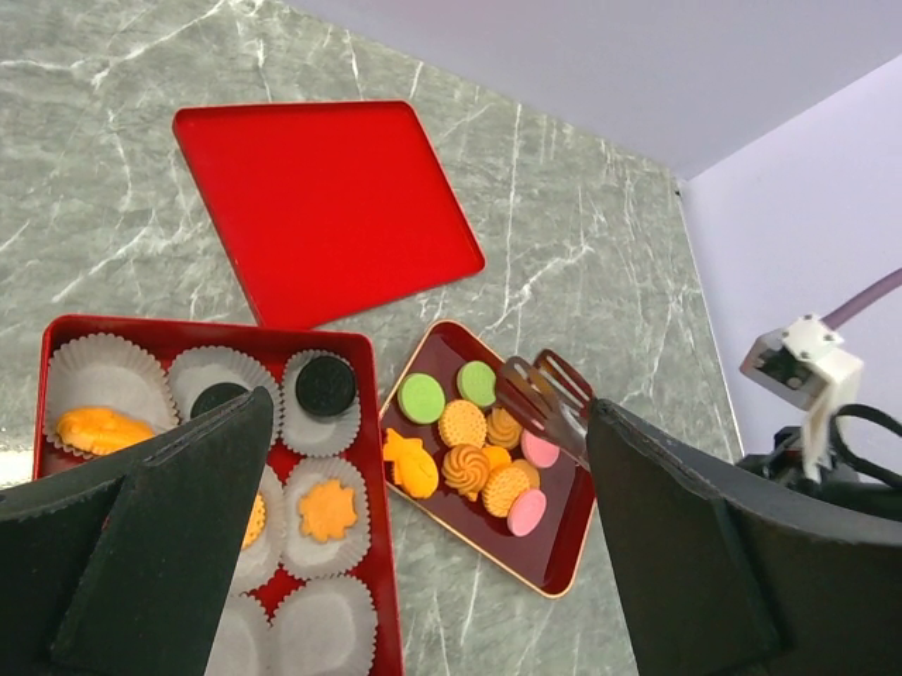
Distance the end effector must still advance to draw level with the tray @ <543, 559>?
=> 8.7 centimetres
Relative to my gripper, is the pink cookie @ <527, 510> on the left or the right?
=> Right
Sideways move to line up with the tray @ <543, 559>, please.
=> 9.2 centimetres to the right
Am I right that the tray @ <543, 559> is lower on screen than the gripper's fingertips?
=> Yes
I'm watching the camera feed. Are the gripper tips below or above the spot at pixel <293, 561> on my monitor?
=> Above
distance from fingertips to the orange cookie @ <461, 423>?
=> 34.3 centimetres
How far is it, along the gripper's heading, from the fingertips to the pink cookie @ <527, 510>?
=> 11.6 centimetres
